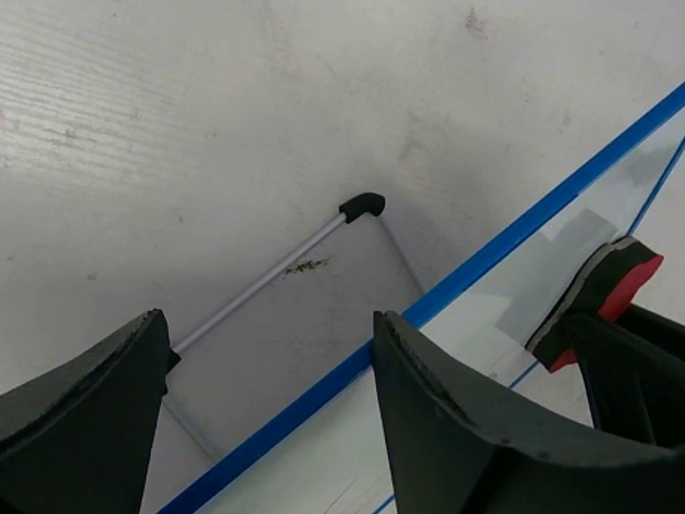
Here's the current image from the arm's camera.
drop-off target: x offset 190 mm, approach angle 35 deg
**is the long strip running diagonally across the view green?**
No, it's blue.

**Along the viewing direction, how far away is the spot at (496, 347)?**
244 millimeters.

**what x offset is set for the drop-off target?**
190 mm

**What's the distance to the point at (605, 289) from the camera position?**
268 millimeters.

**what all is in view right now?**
A pale scuffed surface, a thin rod with a black corner piece, a clear panel with blue edging, a black, grey and red striped block, and dark gripper fingers.

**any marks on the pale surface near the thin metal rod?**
Yes, there's a small dark, speckled smudge right by the rod.

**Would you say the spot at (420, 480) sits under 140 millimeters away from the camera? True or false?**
True.

